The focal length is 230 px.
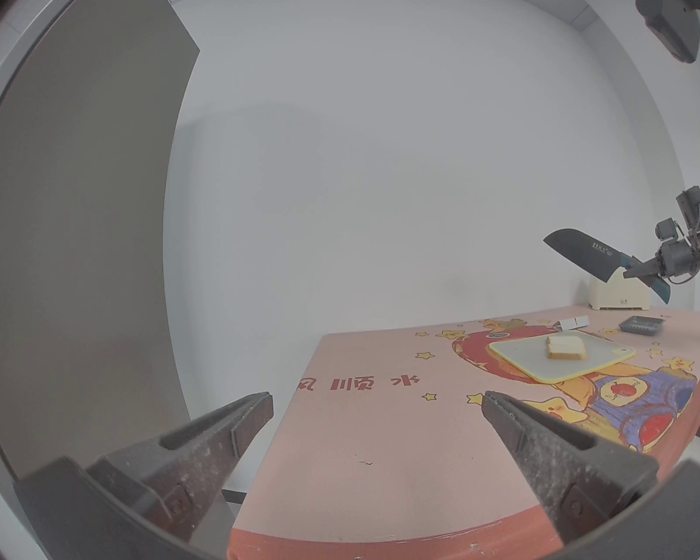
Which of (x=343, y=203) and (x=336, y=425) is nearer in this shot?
(x=336, y=425)

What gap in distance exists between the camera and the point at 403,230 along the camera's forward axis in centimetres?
66.5

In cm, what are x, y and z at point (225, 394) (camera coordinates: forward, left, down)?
(66.6, 42.4, 38.0)

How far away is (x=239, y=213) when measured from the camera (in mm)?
664

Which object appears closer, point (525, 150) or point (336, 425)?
point (336, 425)

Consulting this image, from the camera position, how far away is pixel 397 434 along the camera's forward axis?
207 millimetres

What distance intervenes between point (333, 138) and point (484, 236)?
58.3 cm

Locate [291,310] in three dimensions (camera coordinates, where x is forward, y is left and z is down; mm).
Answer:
(664, 173, 89)

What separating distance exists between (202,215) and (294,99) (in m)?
0.50

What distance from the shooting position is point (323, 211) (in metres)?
0.67

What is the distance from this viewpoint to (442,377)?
0.32 metres

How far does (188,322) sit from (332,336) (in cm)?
49.0

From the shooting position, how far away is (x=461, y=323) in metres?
0.65

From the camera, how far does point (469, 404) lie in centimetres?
23.8

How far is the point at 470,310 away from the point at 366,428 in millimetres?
577

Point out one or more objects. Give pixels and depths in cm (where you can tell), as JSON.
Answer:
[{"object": "grey panel", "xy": [65, 257]}, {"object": "dark flat tray", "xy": [641, 324]}, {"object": "bread", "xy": [566, 346], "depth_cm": 30.4}]

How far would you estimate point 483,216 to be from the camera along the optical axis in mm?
663
